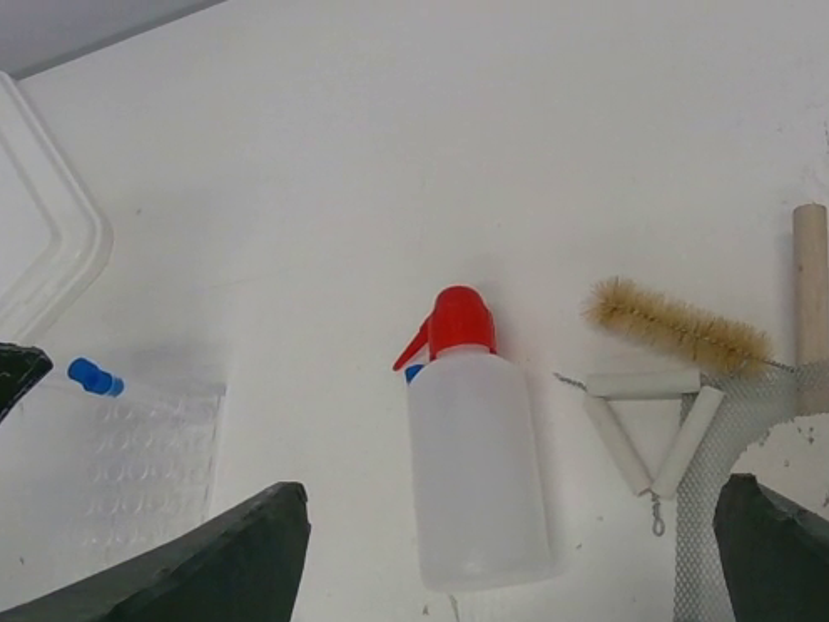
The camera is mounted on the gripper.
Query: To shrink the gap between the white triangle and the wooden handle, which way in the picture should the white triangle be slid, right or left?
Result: right
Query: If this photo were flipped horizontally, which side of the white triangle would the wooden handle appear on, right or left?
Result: left
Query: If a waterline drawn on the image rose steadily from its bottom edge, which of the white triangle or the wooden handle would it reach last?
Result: the wooden handle
